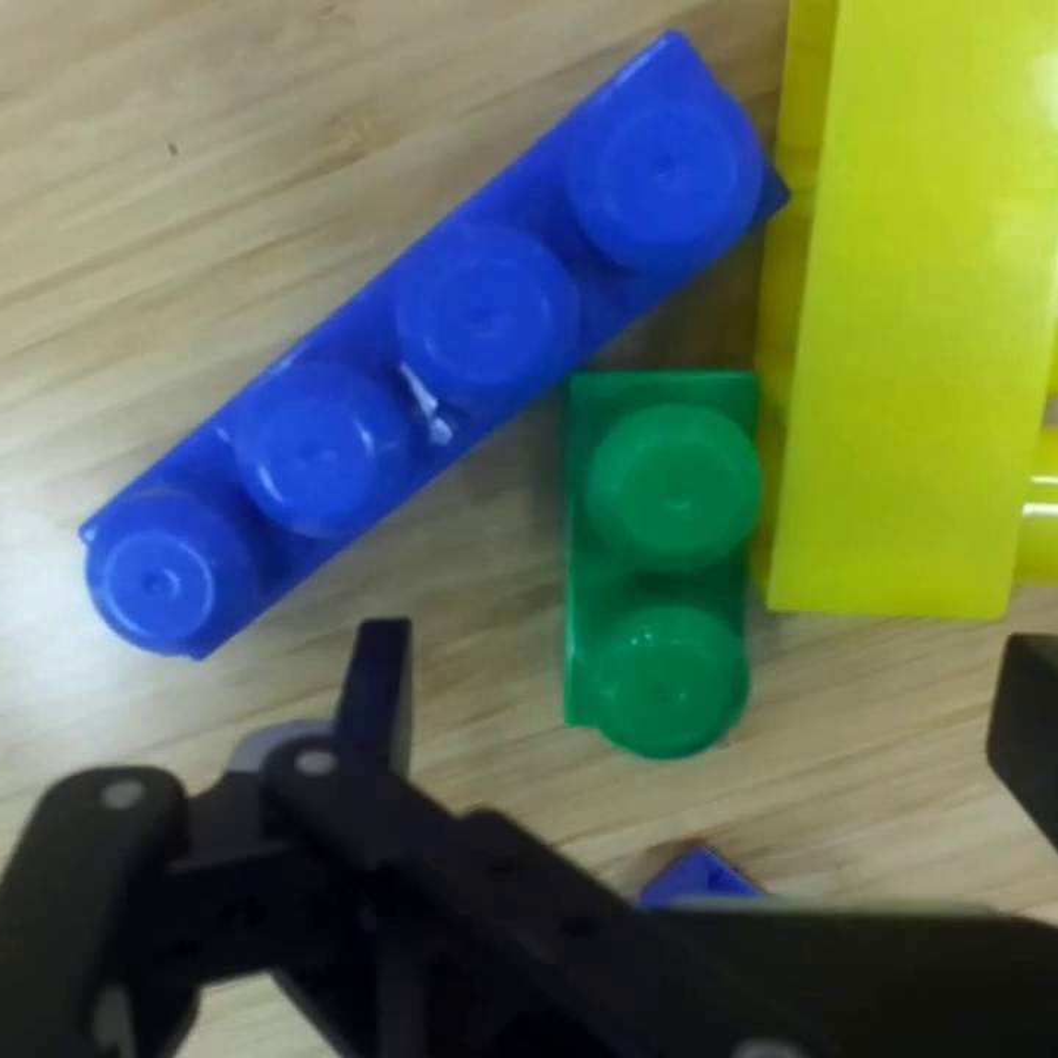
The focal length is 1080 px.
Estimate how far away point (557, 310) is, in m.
0.152
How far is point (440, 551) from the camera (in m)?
0.203
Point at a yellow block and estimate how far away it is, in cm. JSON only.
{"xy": [958, 306], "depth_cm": 15.8}
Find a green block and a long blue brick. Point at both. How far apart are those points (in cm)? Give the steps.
Green block: pixel (657, 423), depth ≈ 15.9 cm
Long blue brick: pixel (631, 196), depth ≈ 14.6 cm
Gap across the image ≈ 3.0 cm
Depth gap = 15.9 - 14.6 = 1.3 cm
Distance = √(gap across the image² + depth gap²) = √(3.0² + 1.3²) = 3.3 cm
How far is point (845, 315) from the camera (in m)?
0.158
